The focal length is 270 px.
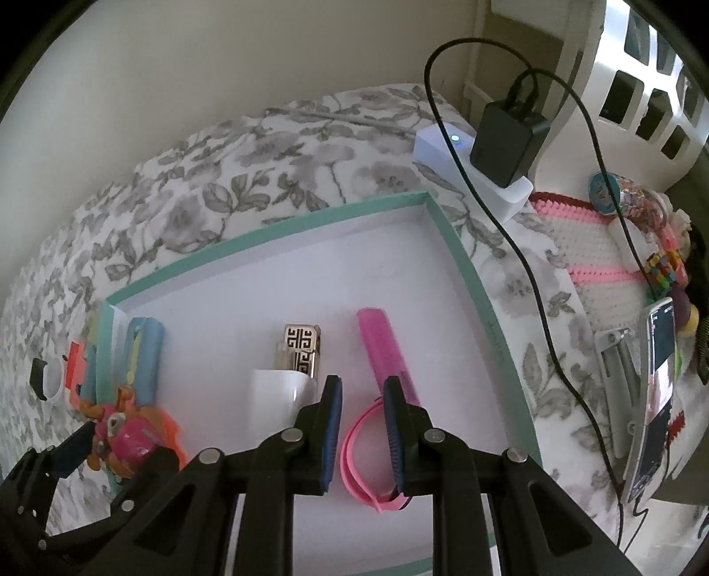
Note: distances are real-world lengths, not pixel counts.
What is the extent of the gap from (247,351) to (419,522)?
156 millimetres

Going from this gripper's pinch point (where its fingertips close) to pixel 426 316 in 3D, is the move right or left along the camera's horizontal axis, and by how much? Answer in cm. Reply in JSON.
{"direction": "right", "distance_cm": 4.2}

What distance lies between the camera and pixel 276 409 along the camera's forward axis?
0.335 ft

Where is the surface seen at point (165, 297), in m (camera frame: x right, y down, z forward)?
(-0.163, -0.013, 0.186)

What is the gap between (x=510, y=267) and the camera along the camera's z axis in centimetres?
18.5

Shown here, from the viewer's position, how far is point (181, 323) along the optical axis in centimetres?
17.8

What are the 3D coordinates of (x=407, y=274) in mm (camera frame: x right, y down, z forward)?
(33, -26, 183)

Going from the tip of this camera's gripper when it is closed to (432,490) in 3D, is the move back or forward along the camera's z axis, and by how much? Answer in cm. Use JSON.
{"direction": "back", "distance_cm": 6.6}

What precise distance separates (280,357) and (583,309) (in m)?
0.235

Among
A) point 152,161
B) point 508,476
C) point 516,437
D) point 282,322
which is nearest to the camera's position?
point 508,476

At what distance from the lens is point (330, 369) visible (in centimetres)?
16.3

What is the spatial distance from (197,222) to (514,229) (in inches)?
11.37

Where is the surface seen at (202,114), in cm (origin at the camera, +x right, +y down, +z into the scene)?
(-25.1, -31.7, 29.5)

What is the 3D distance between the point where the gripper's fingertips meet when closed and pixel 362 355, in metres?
0.037

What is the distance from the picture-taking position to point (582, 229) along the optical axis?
21.4 centimetres

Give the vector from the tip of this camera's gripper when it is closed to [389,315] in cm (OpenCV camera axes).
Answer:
(1.8, -3.4, 4.4)

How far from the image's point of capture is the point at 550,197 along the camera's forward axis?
21.8cm

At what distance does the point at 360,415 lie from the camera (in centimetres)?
15.0

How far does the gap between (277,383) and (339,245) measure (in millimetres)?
118

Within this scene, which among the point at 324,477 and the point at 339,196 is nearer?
the point at 324,477

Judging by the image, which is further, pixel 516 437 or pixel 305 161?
pixel 305 161

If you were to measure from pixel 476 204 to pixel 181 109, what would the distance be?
1.481 feet

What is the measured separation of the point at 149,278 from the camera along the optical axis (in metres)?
0.168

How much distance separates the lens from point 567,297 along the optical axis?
0.175 meters

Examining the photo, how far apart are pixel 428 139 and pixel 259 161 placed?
17.3 centimetres

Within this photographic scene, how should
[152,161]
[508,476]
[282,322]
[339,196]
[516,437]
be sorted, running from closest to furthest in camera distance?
[508,476] < [516,437] < [282,322] < [339,196] < [152,161]
